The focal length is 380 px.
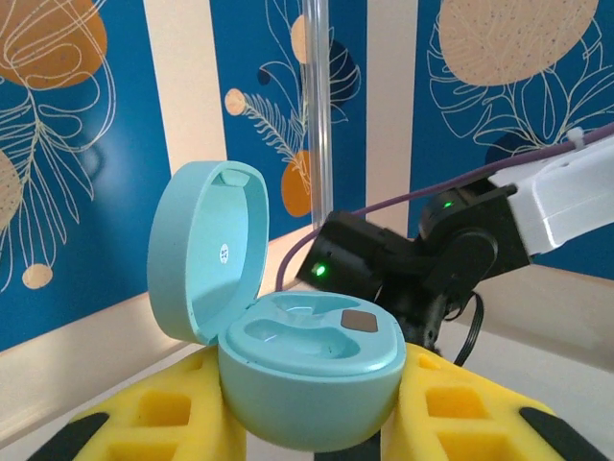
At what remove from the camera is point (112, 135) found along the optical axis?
57.4cm

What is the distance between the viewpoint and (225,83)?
0.712 metres

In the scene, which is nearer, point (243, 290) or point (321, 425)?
point (321, 425)

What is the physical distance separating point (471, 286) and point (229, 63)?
0.630 m

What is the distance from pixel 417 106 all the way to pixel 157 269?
789 mm

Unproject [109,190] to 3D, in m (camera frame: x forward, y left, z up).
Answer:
(0.585, 0.309, 0.059)

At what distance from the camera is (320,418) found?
6.3 cm

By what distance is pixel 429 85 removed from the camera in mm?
742

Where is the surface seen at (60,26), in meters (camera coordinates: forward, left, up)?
(0.502, 0.332, 0.271)

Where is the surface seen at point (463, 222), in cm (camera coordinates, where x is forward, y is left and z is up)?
(26.1, -10.8, 0.4)

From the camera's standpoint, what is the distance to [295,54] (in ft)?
2.765

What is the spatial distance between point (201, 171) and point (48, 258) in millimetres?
583

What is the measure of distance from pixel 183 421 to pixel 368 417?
1.32 inches

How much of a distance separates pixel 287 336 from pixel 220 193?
3.8 centimetres

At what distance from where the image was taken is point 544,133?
63.7 centimetres

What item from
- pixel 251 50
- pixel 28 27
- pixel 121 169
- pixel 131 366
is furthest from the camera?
pixel 251 50

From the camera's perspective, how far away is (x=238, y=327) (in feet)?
0.257

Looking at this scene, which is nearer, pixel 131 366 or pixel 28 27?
pixel 28 27

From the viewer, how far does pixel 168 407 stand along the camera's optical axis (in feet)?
0.224

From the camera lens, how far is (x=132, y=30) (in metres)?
0.570

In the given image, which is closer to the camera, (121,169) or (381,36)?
(121,169)

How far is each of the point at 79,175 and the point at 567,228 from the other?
59.6 cm

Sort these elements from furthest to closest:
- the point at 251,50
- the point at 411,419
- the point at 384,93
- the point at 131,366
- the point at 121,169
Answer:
the point at 384,93 > the point at 251,50 > the point at 131,366 > the point at 121,169 > the point at 411,419
